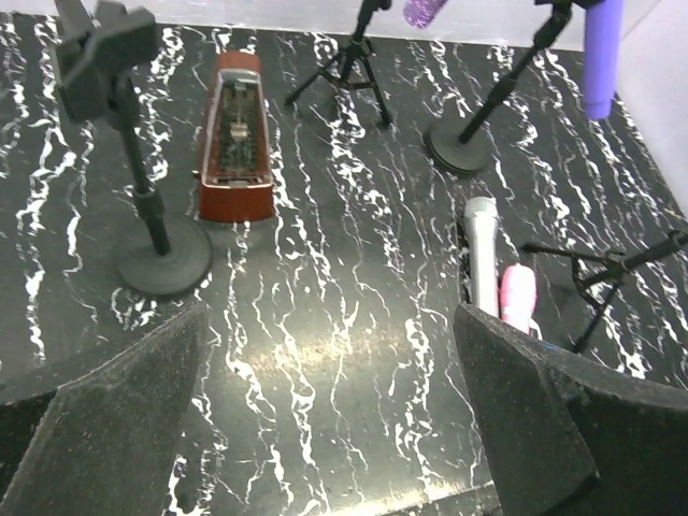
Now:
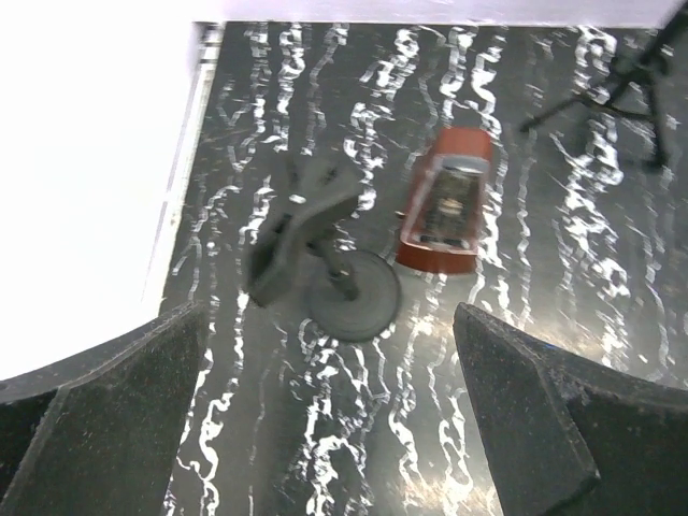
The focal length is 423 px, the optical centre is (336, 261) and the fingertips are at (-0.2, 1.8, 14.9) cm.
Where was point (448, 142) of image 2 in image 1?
[225, 59]
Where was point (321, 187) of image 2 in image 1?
[118, 16]
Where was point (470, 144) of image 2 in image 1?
[243, 60]
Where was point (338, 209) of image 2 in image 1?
[138, 38]
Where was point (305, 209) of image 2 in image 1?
[105, 30]
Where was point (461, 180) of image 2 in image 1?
[242, 92]
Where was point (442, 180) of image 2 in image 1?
[226, 94]
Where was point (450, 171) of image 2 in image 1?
[231, 83]
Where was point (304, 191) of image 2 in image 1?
[100, 19]
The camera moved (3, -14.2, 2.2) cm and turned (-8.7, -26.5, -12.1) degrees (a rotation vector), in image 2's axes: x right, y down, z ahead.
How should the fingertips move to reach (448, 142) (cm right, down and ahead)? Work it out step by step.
In image 1: (225, 59)
Lens distortion: small
Without the rotation = (225, 59) rotated by (8.7, 26.5, 12.1) degrees = (480, -29)
Shift in y = -29 - 142 = -171 px
Pixels from centre = -29 - 261 = -290 px
Depth = (focal length · move down - pixels from centre · move ahead) / shift = (423 · (-14.2) - (-290) · 2.2) / (-171) = (-6006.6 - (-638)) / (-171) = -5368.6 / (-171) = 31.4 cm
Right of the camera = (x - centre x) · depth / focal length = (448 - 336) · 31.4 / 423 = 8.3 cm
Down from the camera = (y - centre y) · depth / focal length = (142 - 261) · 31.4 / 423 = -8.8 cm
Offset = (right, down, depth) - fingertips = (8.3, -8.8, 31.4) - (-0.2, 1.8, 14.9) = (8.5, -10.6, 16.5) cm
Would the fingertips close on that exact spot? no
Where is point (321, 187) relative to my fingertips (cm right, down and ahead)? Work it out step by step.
In image 1: (118, 16)
Lens distortion: small
Without the rotation = (118, 16) rotated by (8.7, 26.5, 12.1) degrees = (380, -71)
Shift in y = -71 - 187 = -258 px
Pixels from centre = -71 - 261 = -332 px
Depth = (focal length · move down - pixels from centre · move ahead) / shift = (423 · (-14.2) - (-332) · 2.2) / (-258) = (-6006.6 - (-730.4)) / (-258) = -5276.2 / (-258) = 20.5 cm
Right of the camera = (x - centre x) · depth / focal length = (321 - 336) · 20.5 / 423 = -0.7 cm
Down from the camera = (y - centre y) · depth / focal length = (187 - 261) · 20.5 / 423 = -3.6 cm
Offset = (right, down, depth) - fingertips = (-0.7, -3.6, 20.5) - (-0.2, 1.8, 14.9) = (-0.5, -5.4, 5.6) cm
Would the fingertips close on that exact spot? no
